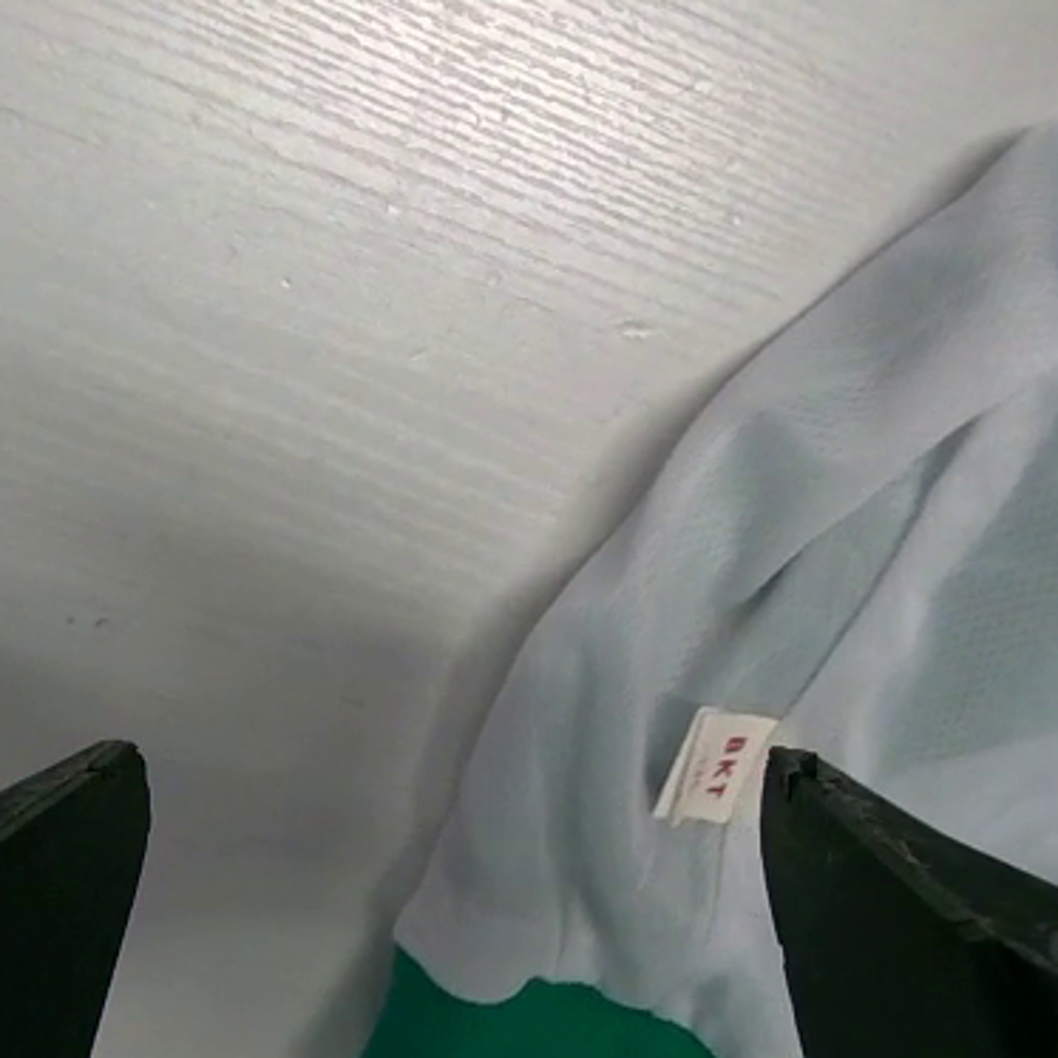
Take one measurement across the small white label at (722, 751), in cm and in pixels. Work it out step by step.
Actual size ≈ 2.5 cm
Edges: (694, 818), (738, 714)
Size in the image = √((738 - 694)² + (818 - 714)²) = 113 px
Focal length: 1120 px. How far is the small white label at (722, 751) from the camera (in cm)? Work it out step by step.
Distance from the camera = focal length × actual size / size in the image = 1120 × 2.5 / 113 = 24.8 cm
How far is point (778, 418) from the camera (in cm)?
21.4
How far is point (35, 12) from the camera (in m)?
0.187
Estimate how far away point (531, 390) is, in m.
0.225
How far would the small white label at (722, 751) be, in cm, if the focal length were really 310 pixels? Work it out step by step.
Distance from the camera = focal length × actual size / size in the image = 310 × 2.5 / 113 = 6.9 cm
